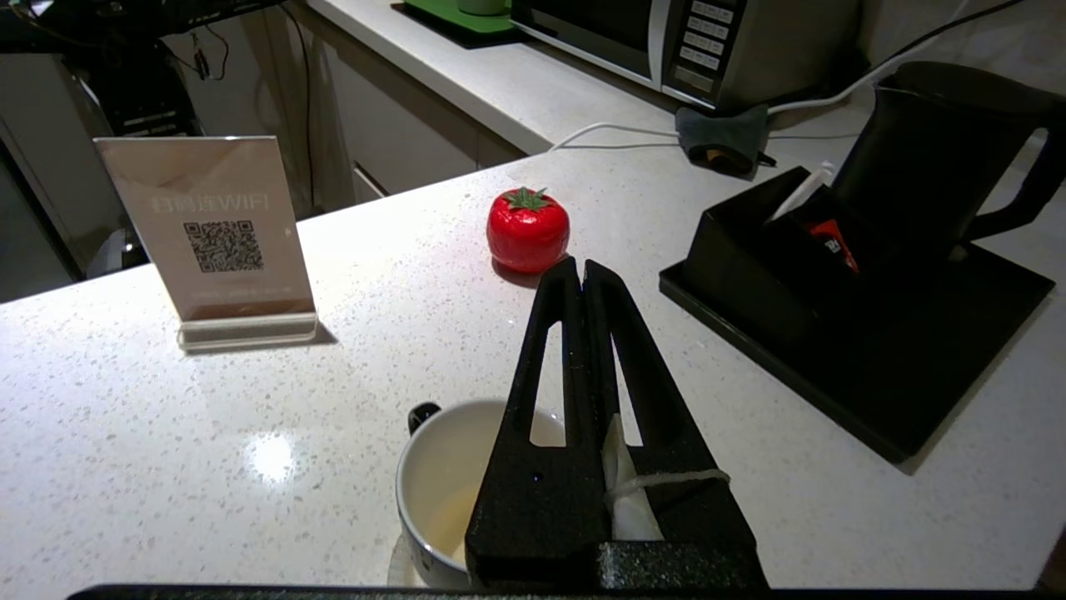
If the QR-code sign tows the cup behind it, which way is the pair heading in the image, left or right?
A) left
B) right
A
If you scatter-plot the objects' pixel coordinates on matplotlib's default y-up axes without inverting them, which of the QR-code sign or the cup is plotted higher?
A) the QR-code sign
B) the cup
B
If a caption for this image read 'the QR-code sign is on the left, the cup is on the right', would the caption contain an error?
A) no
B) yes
A
